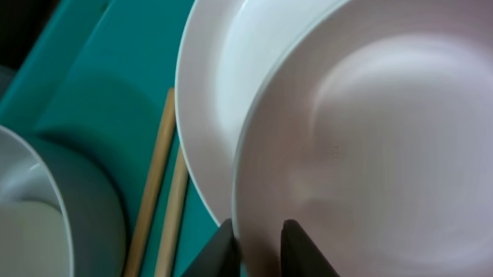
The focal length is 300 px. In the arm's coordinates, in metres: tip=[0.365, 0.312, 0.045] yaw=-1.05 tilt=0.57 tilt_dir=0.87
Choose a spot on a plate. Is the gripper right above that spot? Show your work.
Plate: pixel (398, 152)
Where the gripper would land: (258, 235)
Offset right in the picture ≈ 0.049 m
Offset up in the picture ≈ 0.026 m
Picture right, in the arm's axes = (cos(yaw), sin(yaw)) = (cos(-1.05), sin(-1.05)) = (0.498, -0.867)
Picture up, in the arm's axes = (-sin(yaw), cos(yaw)) = (0.867, 0.498)
Move = offset right · picture right + offset up · picture up = 0.049 · (0.498, -0.867) + 0.026 · (0.867, 0.498) = (0.047, -0.030) m
Goal = tip + move = (0.365, 0.312) + (0.047, -0.030) = (0.412, 0.282) m
Length of the move = √(0.047² + (-0.030)²) = 0.056 m
Lined up (within 0.02 m)? 0.056 ≥ 0.02, so no
